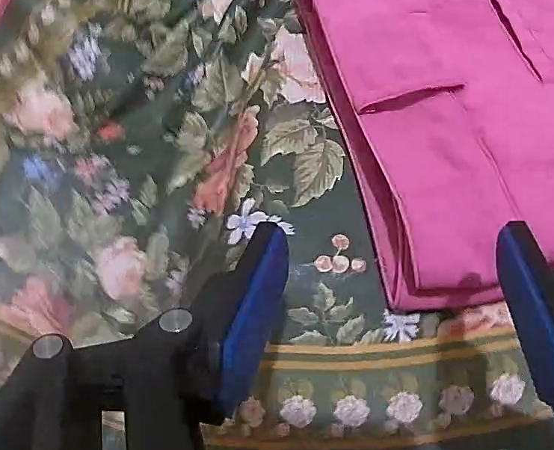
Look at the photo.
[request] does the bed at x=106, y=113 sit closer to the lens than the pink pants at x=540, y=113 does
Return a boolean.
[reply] false
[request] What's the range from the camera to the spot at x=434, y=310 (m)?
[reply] approx. 0.162 m
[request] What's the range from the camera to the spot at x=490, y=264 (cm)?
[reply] approx. 14.9 cm
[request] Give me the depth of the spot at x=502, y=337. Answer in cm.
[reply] approx. 14.9 cm
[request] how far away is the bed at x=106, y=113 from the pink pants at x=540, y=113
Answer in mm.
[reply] approx. 280 mm
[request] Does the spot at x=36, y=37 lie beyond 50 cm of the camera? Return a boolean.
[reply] false
